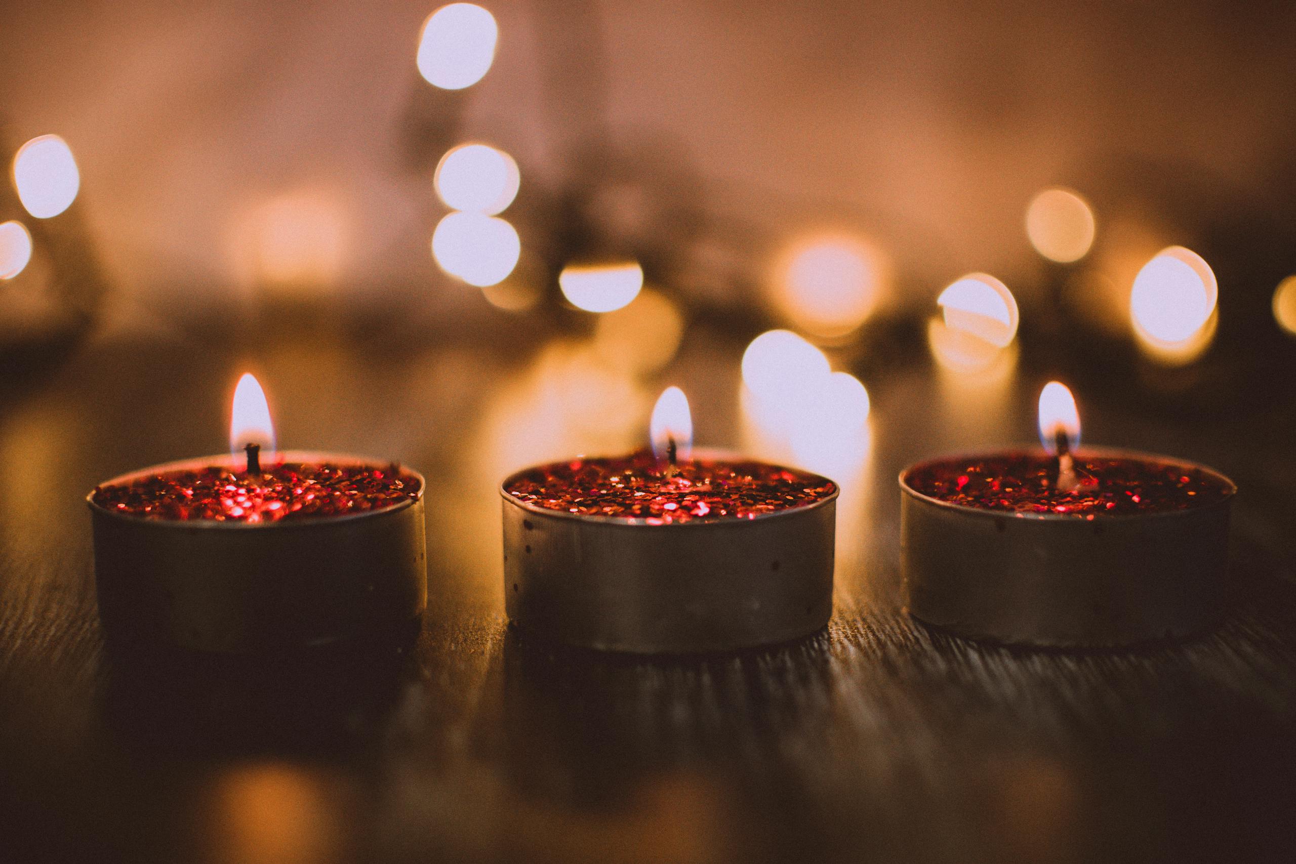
how long is the metal candle holder rim @ column 644, row 521
A) 38 mm
B) 56 mm
A) 38 mm
At what distance from the camera does the metal candle holder rim @ column 644, row 521 appear?
A) 251 mm
B) 115 mm
C) 78 mm
D) 170 mm
D) 170 mm
Can you estimate how long the candle cup side wall @ column 260, row 579 is?
A) 56 mm
B) 119 mm
C) 38 mm
D) 81 mm
C) 38 mm
